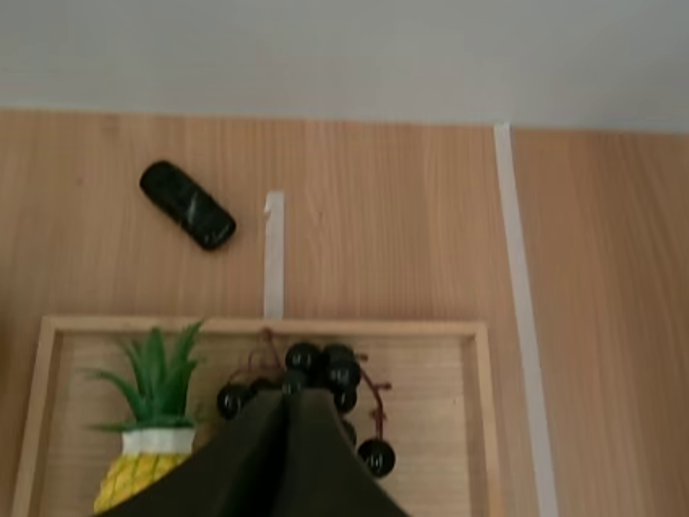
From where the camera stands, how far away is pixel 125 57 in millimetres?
380

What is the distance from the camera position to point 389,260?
418mm

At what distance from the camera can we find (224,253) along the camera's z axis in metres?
0.410

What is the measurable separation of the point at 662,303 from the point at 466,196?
0.153m

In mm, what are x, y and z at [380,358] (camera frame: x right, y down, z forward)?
(22, 62, 388)

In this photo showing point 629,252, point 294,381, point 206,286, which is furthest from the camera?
point 629,252

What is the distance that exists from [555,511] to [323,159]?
27.0cm

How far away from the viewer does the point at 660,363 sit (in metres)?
0.411

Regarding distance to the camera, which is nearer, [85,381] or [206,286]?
[85,381]

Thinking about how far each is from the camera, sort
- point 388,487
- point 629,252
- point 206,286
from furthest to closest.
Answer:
1. point 629,252
2. point 206,286
3. point 388,487

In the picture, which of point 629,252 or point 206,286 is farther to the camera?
point 629,252

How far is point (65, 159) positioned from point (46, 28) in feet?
0.311

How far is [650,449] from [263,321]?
25.7cm

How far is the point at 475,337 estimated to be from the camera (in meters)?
0.383

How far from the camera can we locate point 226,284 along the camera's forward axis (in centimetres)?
40.3

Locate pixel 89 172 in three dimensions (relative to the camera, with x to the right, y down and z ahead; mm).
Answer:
(-169, -57, 420)

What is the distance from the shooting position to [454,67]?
0.392 m

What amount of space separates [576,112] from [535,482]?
0.255m

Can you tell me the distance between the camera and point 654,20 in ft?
1.144

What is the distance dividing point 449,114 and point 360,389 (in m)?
0.204

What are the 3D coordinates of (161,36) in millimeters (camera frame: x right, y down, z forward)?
(-105, -128, 360)

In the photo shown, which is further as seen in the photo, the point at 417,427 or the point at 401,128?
the point at 401,128

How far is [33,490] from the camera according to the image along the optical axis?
1.104ft
